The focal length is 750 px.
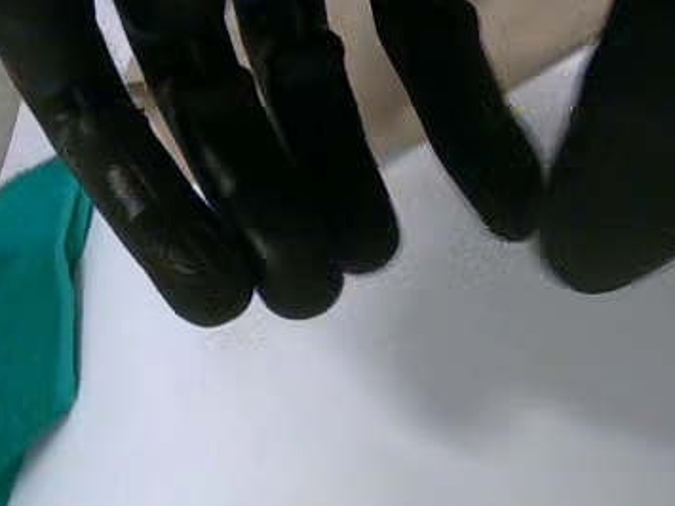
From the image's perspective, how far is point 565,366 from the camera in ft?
0.565

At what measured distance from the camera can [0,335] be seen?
37.3 centimetres

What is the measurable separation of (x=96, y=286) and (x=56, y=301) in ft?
0.083

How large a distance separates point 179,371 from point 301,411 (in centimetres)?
7.5

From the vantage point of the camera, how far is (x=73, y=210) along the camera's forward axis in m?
0.386

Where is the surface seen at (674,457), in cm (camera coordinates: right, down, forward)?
(7.0, 4.2, 14.7)

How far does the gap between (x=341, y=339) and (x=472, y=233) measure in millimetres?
54

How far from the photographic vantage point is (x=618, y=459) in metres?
0.155

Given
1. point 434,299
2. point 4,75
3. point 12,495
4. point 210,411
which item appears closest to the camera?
point 434,299

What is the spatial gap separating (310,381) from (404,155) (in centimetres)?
7.7

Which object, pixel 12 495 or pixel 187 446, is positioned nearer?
pixel 187 446

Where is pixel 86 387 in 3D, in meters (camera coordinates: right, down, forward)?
(-0.114, 0.062, 0.344)

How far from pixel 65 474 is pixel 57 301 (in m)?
0.084

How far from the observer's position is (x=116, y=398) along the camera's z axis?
0.320 m

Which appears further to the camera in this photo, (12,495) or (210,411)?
(12,495)

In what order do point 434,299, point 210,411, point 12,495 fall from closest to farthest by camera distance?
point 434,299 → point 210,411 → point 12,495

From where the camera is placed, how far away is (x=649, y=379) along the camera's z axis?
6.16 inches

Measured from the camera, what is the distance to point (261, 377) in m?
0.253

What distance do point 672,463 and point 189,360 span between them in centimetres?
18.9

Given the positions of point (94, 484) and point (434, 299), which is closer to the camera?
point (434, 299)

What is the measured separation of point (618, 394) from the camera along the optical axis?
16.0cm

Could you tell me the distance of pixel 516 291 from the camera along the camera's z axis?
19.0 cm

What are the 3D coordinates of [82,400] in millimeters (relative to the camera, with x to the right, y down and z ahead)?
(-116, 68, 343)
